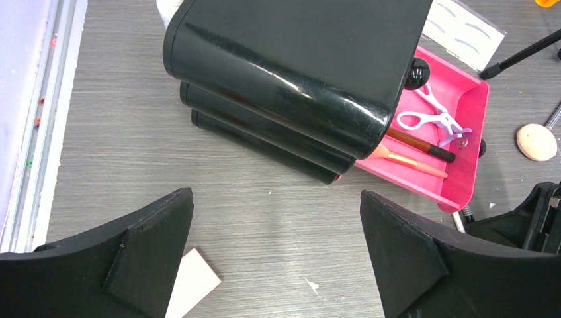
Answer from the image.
The spot at pixel (229,57) lies at a distance from the pink card near (191,285) of about 25.8 cm.
The depth of the spot at pixel (533,221) is 29.5 cm.
Going straight from the spot at pixel (391,211) to the spot at pixel (237,91) covers 16.2 cm.
The distance between the lens and the spot at pixel (229,57) is 21.8 cm.
The additional distance from the camera to the spot at pixel (152,75), beyond the pink card near (191,285), is 7.6 cm.
The camera sees the spot at pixel (243,118) at a depth of 29.1 cm.
The distance between the lens and the spot at pixel (20,26) is 41.6 cm.
